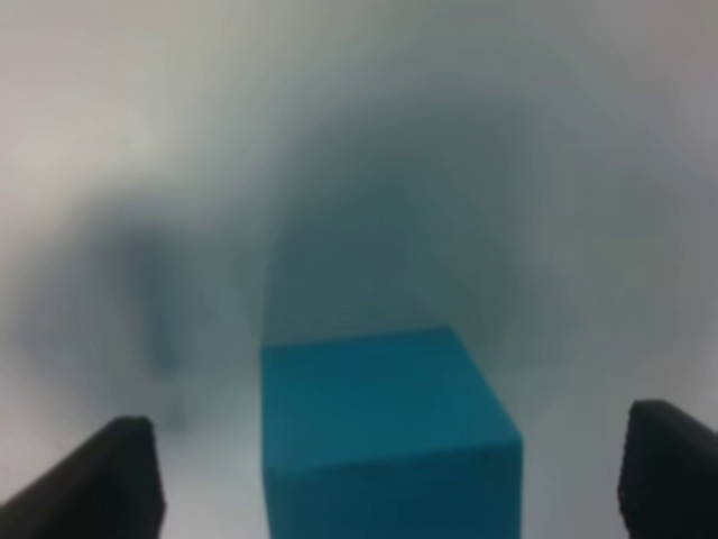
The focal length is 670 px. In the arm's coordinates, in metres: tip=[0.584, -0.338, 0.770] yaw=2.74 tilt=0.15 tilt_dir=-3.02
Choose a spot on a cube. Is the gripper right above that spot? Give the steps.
Cube: at (387, 431)
Going straight down, the gripper lands at: (382, 447)
Error right in the picture ≈ -0.002 m
Error up in the picture ≈ 0.013 m
Picture right, in the arm's axes = (cos(yaw), sin(yaw)) = (cos(2.74), sin(2.74)) = (-0.920, 0.391)
Picture up, in the arm's axes = (-sin(yaw), cos(yaw)) = (-0.391, -0.920)
Move = error right * picture right + error up * picture up = -0.002 * (-0.920, 0.391) + 0.013 * (-0.391, -0.920) = (-0.003, -0.013) m
Goal = tip + move = (0.584, -0.338) + (-0.003, -0.013) = (0.581, -0.351) m
Length of the move = sqrt((-0.003)^2 + (-0.013)^2) = 0.013 m
Lined up (within 0.02 m)? 0.013 < 0.02, so yes
